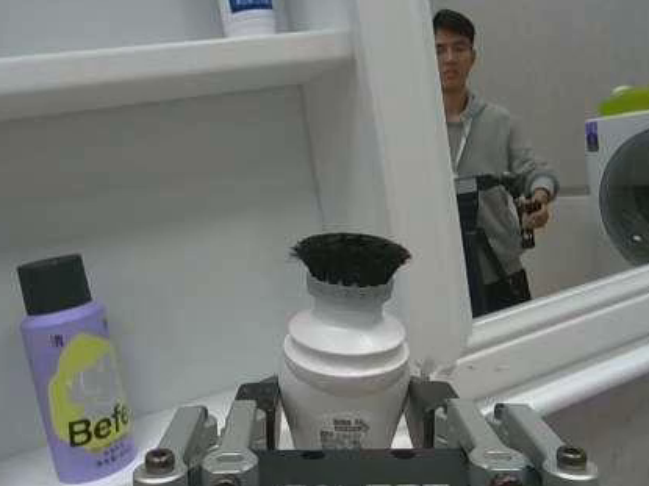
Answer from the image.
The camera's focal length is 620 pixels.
Any idea how wide the purple bottle at pixel (77, 372) is?
a. 146 mm
b. 44 mm
c. 24 mm
d. 80 mm
Answer: b
what is distance of the white bottle at pixel (344, 358) to the camera
a. 181 mm
b. 286 mm
Answer: a
Compute the real length of the purple bottle at pixel (77, 372).
a. 121 mm
b. 262 mm
Answer: a
What's the distance to the purple bottle at pixel (77, 372) from the camera position?
a. 328 mm
b. 72 mm
c. 154 mm
Answer: a
